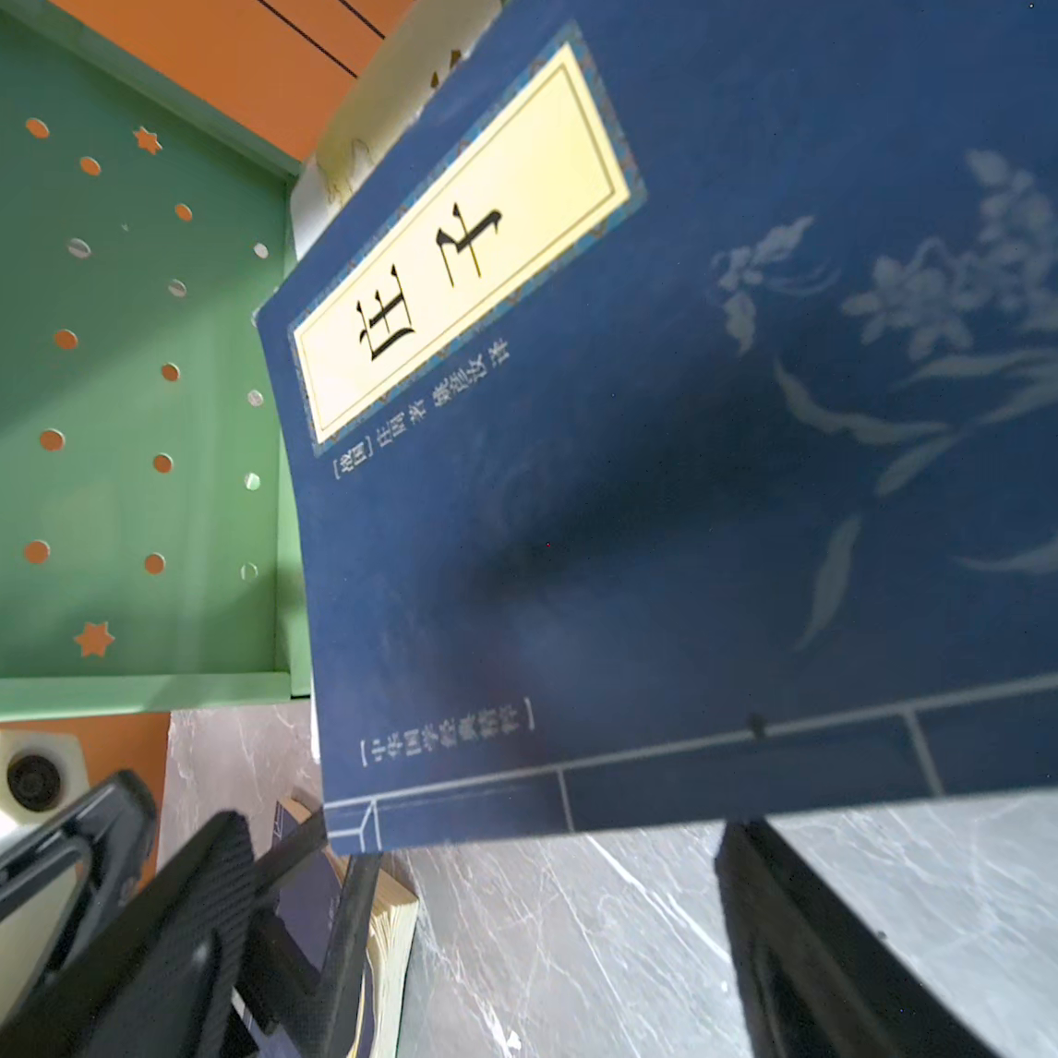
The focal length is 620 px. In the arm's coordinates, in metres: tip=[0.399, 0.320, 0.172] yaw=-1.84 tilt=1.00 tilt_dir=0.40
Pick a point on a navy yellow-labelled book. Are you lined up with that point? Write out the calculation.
Navy yellow-labelled book: at (766, 430)
Going straight down, the gripper lands at: (549, 829)
Error right in the picture ≈ 0.043 m
Error up in the picture ≈ 0.055 m
Picture right, in the arm's axes = (cos(yaw), sin(yaw)) = (cos(-1.84), sin(-1.84)) = (-0.266, -0.964)
Picture up, in the arm's axes = (-sin(yaw), cos(yaw)) = (0.964, -0.266)
Move = error right × picture right + error up × picture up = 0.043 × (-0.266, -0.964) + 0.055 × (0.964, -0.266) = (0.042, -0.056) m
Goal = tip + move = (0.399, 0.320) + (0.042, -0.056) = (0.441, 0.264) m
Length of the move = √(0.042² + (-0.056)²) = 0.070 m
Lined up (within 0.02 m)? 0.070 ≥ 0.02, so no
